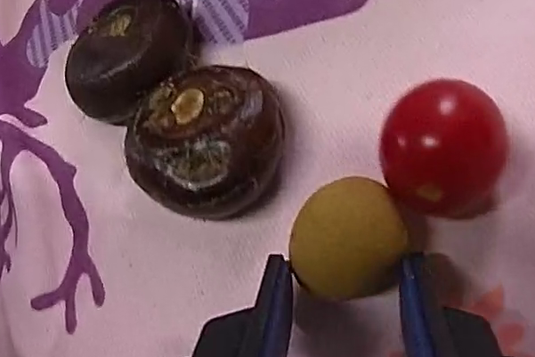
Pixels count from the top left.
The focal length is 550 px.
Moving the small yellow-green fruit seen at (347, 232) toward the red tomato seen at (446, 135): is that a move to the left or to the right in this view?
[A] left
[B] right
Answer: B
When the red tomato seen at (446, 135) is moved to the small yellow-green fruit seen at (347, 232), is the motion up or down in the image?
[A] up
[B] down
Answer: B
Is the red tomato seen at (446, 135) under 1 cm wide?
[A] No
[B] Yes
Answer: A
